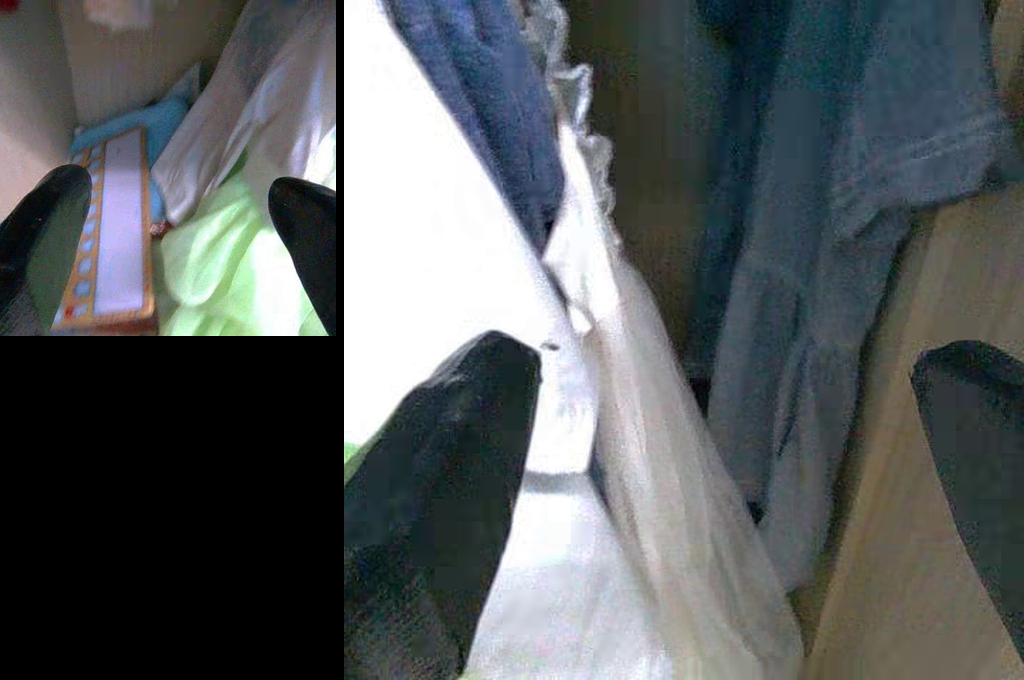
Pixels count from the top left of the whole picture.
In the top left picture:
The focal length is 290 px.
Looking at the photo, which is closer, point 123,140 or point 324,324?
point 324,324

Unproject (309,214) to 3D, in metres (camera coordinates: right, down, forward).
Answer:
(0.040, 0.013, 0.081)

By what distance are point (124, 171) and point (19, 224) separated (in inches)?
21.57

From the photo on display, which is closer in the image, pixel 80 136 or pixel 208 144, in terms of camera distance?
pixel 208 144

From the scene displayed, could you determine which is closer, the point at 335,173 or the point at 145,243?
the point at 335,173

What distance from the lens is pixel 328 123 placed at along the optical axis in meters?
0.250

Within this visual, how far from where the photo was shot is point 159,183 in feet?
1.833

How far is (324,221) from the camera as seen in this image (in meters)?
0.073

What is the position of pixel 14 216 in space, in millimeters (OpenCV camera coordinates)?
(-36, 12, 67)

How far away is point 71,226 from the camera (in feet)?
0.274

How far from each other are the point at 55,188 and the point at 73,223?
1.2 centimetres

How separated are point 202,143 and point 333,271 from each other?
42.8cm

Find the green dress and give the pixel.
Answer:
(231, 259)

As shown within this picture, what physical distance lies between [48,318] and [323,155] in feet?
0.832

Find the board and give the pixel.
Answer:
[117,231]

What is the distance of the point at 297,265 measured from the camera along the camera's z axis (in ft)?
0.294

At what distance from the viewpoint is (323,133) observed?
0.833ft

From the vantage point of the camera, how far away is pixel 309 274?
8.2cm

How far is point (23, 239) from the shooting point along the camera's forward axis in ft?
0.197
